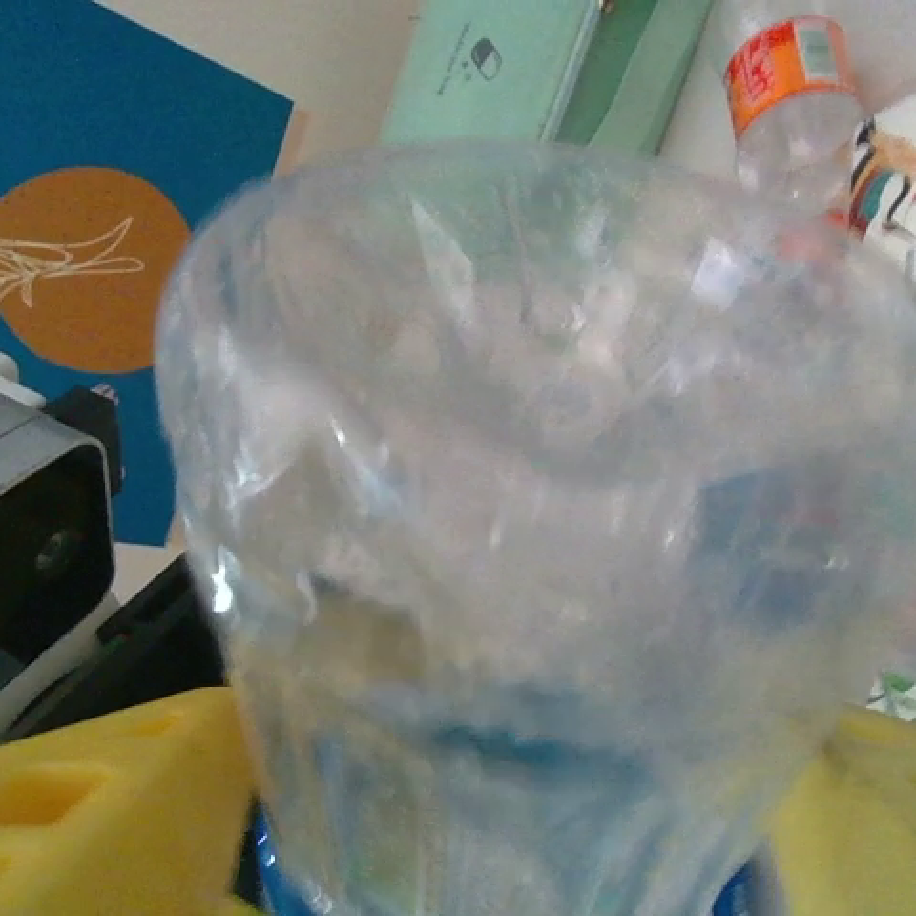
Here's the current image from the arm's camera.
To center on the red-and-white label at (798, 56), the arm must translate right.
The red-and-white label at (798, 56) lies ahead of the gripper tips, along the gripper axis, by 31.6 centimeters.
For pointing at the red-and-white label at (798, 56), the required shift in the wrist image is up.
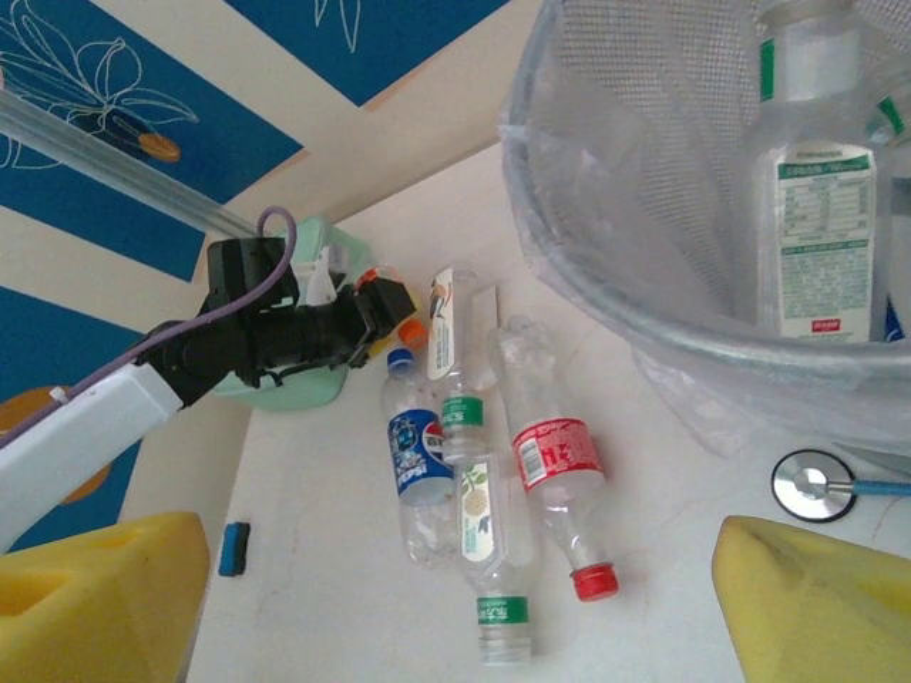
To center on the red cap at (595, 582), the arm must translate right.
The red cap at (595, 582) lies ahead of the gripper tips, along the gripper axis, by 20.1 centimeters.
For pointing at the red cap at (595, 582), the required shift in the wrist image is down.
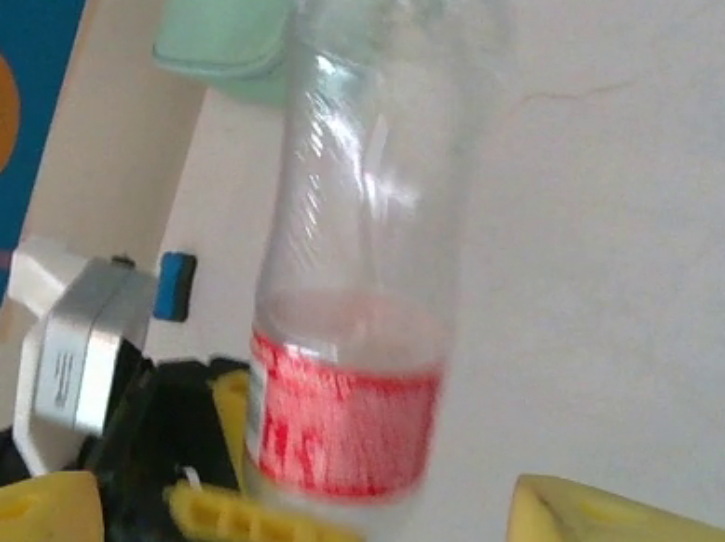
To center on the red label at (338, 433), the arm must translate right.
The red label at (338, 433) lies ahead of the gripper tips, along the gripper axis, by 9.8 centimeters.
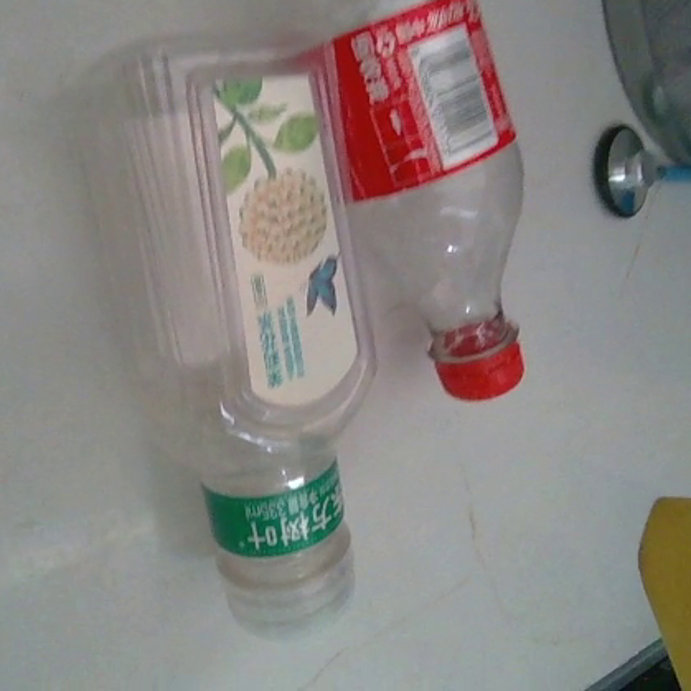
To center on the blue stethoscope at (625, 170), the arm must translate right.
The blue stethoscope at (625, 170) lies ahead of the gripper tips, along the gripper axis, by 24.3 centimeters.
